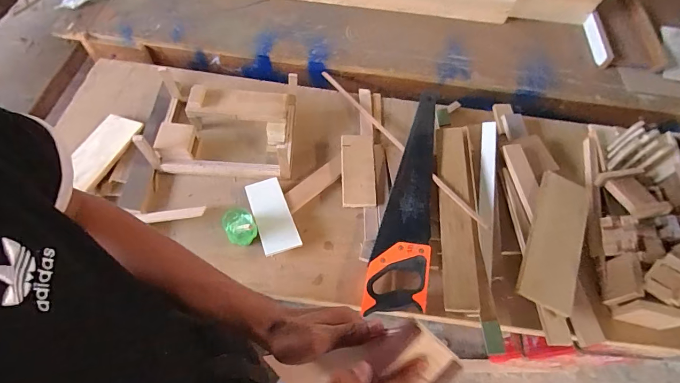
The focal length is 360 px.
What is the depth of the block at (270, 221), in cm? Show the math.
Edge pixels: (262, 180), (284, 251)
Actual size ≈ 15.2 cm
Apparent size = sqrt((284 - 262)^2 + (251 - 180)^2) = 74 px
Distance = focal length * actual size / apparent size = 360 * 15.2 / 74 = 73.9 cm
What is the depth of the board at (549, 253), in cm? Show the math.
Edge pixels: (569, 180), (542, 306)
Actual size ≈ 25.4 cm
Apparent size = sqrt((569 - 542)^2 + (306 - 180)^2) = 129 px
Distance = focal length * actual size / apparent size = 360 * 25.4 / 129 = 70.9 cm
